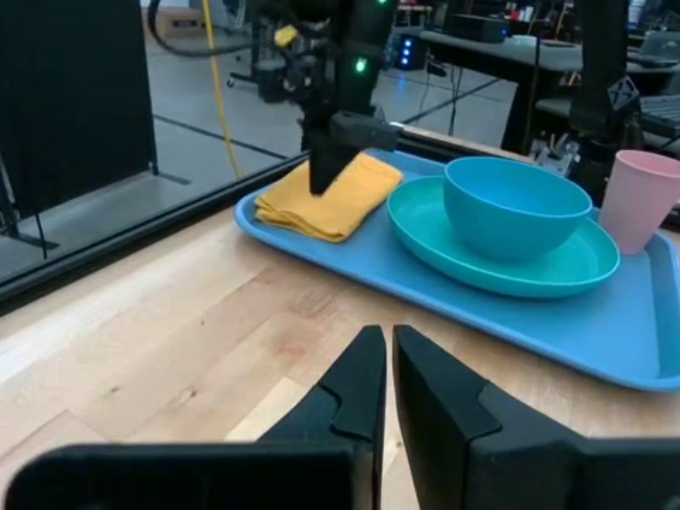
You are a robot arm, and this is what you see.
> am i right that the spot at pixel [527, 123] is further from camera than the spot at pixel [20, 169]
no
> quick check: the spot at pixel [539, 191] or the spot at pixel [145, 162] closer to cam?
the spot at pixel [539, 191]
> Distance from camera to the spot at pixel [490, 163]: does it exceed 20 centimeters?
yes
